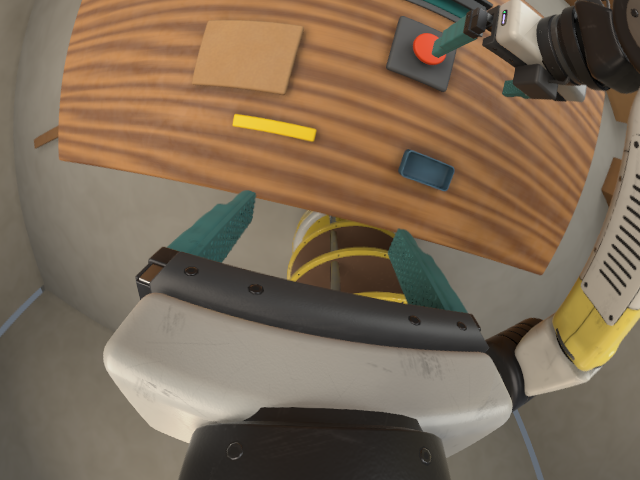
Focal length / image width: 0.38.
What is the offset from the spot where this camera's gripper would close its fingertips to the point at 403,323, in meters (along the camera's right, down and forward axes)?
(0.022, 0.038, -0.116)

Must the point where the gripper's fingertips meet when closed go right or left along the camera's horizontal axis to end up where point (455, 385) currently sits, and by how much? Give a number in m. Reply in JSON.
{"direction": "right", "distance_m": 0.031}

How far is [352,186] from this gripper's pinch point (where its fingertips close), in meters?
0.362

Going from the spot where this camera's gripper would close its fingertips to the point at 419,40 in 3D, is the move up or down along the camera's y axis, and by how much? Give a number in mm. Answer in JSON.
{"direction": "up", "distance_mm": 370}

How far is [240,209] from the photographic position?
5.65 inches

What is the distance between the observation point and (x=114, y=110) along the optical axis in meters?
0.430

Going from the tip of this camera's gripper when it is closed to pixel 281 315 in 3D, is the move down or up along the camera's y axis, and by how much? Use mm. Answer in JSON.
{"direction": "down", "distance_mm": 32}

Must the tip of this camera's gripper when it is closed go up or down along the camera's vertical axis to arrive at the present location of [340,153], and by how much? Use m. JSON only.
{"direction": "up", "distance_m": 0.170}

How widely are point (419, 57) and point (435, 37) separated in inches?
2.47

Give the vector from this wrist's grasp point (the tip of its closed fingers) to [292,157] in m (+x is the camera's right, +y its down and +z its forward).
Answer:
(-0.062, -0.164, 0.315)

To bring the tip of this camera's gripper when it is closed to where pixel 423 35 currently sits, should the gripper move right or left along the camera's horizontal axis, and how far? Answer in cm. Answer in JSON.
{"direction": "right", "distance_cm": 19.5}

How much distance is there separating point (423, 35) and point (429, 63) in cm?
6.1

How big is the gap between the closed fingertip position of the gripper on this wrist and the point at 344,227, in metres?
0.781

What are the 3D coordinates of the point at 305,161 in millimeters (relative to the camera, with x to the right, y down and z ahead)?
(-31, -167, 504)

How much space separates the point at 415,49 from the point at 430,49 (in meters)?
0.032

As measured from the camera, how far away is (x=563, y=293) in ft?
5.535

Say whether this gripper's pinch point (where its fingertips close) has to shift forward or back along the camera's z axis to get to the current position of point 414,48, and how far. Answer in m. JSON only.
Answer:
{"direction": "forward", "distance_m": 0.159}

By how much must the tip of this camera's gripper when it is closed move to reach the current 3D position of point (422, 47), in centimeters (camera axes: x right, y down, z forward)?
(19.2, -35.6, 15.4)

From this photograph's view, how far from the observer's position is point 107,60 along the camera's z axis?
14.08 inches

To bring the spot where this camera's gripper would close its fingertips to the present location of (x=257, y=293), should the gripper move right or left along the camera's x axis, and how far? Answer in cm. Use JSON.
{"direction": "left", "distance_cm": 2.1}
